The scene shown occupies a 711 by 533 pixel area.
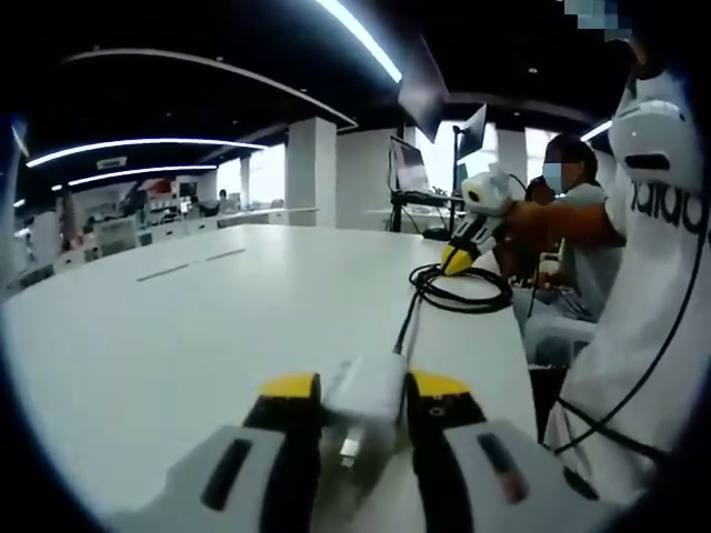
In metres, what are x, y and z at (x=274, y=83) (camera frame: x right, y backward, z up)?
(-1.240, -2.465, 2.645)

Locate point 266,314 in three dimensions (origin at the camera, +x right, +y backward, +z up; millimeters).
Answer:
(-102, -236, -53)

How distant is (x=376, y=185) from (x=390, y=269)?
495.0 centimetres

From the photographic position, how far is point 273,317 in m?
0.23

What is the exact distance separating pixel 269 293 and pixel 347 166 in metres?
5.47

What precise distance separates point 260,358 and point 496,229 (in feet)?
1.19

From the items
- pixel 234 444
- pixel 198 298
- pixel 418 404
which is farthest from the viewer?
pixel 198 298

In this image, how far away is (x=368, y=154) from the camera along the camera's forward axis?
4929 mm

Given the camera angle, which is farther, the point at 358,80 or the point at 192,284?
the point at 358,80

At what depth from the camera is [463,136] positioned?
59.67 inches

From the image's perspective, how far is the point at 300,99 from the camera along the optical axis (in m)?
3.28

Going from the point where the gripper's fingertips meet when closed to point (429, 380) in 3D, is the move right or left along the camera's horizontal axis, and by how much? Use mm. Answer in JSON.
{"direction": "right", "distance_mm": 35}

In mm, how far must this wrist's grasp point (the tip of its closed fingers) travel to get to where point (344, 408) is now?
41

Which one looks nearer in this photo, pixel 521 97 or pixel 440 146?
pixel 521 97

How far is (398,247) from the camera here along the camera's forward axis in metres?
0.59

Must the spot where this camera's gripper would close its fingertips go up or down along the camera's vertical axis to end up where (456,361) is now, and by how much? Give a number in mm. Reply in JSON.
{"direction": "down", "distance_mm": 25}

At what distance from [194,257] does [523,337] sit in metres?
0.77

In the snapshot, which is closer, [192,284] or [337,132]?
[192,284]

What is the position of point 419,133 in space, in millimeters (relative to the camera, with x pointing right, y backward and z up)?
(1257, -4303, 2808)

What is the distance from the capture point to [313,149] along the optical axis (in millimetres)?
4106

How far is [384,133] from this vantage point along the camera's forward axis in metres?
4.66

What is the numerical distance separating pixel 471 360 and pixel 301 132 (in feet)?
16.57

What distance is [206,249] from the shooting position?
1.884ft

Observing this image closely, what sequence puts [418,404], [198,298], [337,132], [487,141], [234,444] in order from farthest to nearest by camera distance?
[337,132]
[487,141]
[198,298]
[418,404]
[234,444]

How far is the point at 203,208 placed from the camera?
279.1cm

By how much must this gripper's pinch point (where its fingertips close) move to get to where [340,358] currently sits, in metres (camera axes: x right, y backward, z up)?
(-0.013, -0.047, -0.021)

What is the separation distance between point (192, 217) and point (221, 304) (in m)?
3.63
